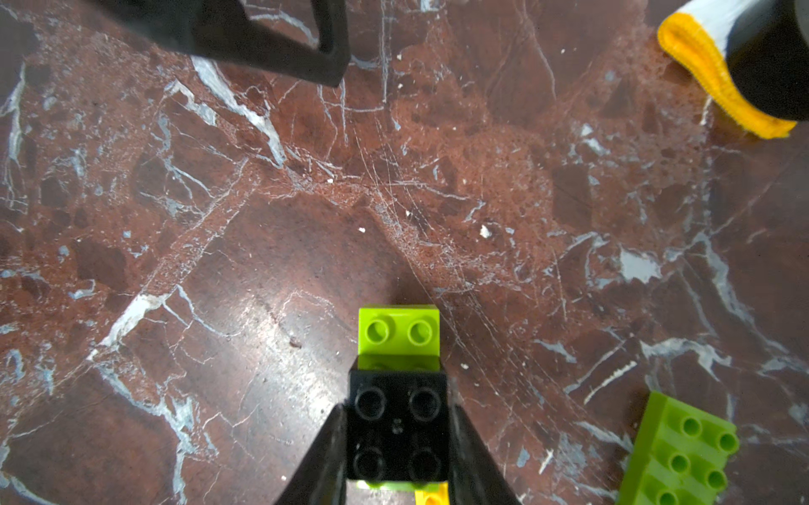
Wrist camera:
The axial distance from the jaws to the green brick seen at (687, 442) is 0.017 meters.
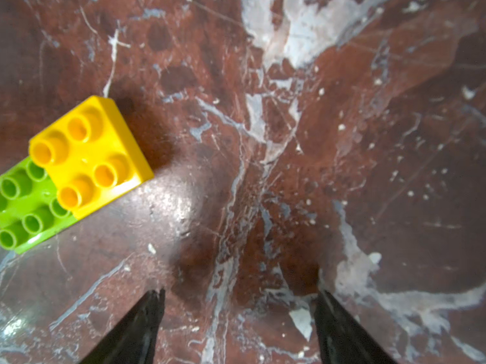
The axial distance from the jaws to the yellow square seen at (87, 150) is 0.010 meters.
